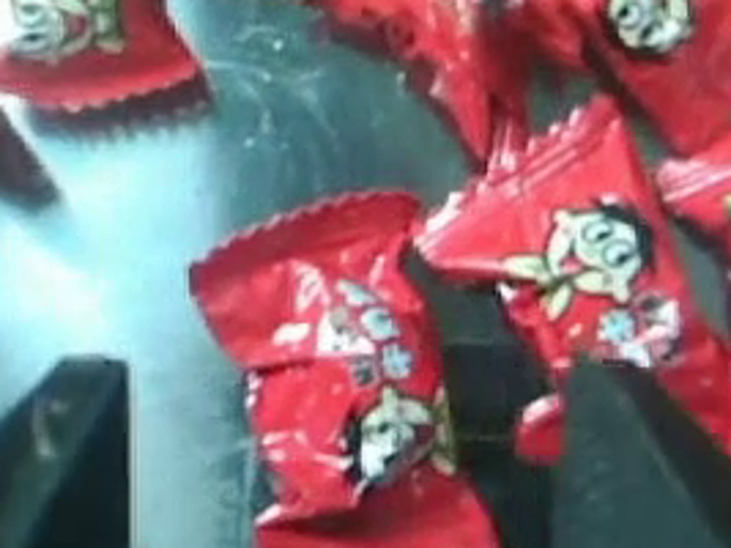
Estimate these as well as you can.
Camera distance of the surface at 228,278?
approximately 6.3 inches
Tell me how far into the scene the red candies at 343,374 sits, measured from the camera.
approximately 6.2 inches
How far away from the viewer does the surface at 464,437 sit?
approximately 6.6 inches
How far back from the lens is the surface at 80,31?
approximately 6.4 inches
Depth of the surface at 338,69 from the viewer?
approximately 6.8 inches
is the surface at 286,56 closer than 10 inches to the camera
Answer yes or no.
yes
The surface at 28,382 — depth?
approximately 6.8 inches
